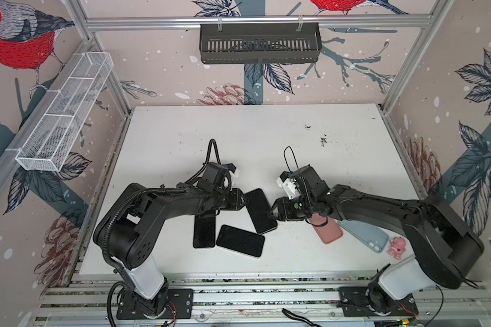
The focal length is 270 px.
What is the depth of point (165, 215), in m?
0.508
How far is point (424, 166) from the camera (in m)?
1.018
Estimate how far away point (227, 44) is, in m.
0.956
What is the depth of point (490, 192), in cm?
73.4
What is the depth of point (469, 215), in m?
0.811
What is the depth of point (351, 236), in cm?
86.7
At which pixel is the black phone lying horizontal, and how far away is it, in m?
(248, 243), 0.848 m
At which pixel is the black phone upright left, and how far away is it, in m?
(204, 227), 0.880 m
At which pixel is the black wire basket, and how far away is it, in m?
(219, 44), 0.958 m
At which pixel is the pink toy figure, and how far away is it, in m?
(397, 251), 0.813 m
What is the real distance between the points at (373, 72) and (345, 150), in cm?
35.6
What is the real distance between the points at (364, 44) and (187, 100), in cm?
77.4
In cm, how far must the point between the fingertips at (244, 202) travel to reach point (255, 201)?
3.6
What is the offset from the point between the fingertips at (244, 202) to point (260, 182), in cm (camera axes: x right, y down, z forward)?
5.9, -5.9, 5.2
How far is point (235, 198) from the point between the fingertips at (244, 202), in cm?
11.0
